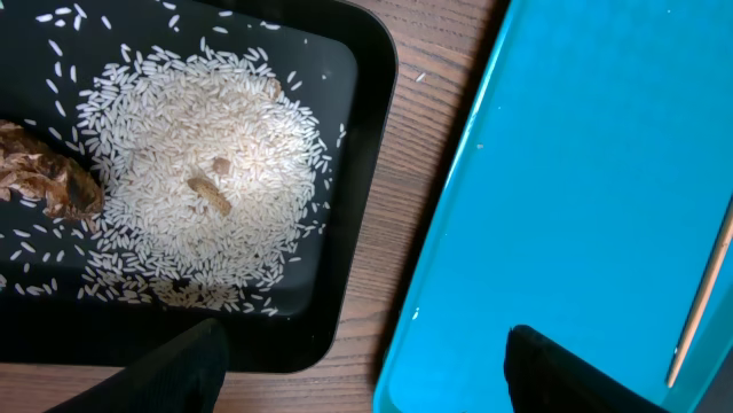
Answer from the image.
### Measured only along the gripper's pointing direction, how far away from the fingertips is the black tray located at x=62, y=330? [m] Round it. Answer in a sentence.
In the pointing direction, the distance still to close between the jaws and the black tray located at x=62, y=330 is 0.08m.

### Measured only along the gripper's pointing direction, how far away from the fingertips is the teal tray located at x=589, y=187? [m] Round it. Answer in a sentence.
In the pointing direction, the distance still to close between the jaws and the teal tray located at x=589, y=187 is 0.17m.

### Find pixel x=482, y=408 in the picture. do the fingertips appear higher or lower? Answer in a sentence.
In the picture, the fingertips appear higher than pixel x=482, y=408.

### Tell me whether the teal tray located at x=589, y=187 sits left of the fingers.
no

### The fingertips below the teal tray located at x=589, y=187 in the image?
Yes.

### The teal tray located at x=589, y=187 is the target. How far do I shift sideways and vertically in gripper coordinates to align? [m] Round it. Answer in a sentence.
To line the gripper up with the teal tray located at x=589, y=187 in its own frame, it should move 0.16m to the right and 0.03m down.

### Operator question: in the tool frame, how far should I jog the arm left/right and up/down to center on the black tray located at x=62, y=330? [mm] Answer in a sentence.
To line the gripper up with the black tray located at x=62, y=330 in its own frame, it should move 161mm to the left and 73mm down.

